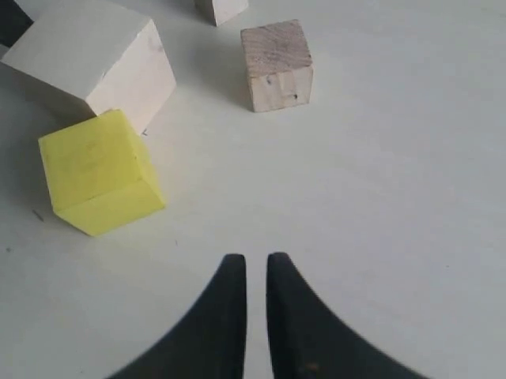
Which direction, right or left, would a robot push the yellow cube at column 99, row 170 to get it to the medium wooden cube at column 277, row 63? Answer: right
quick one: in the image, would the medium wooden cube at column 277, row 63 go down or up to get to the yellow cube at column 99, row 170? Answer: down
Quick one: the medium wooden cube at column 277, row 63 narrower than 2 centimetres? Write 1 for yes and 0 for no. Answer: 0
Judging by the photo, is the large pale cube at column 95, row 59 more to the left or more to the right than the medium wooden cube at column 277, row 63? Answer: left
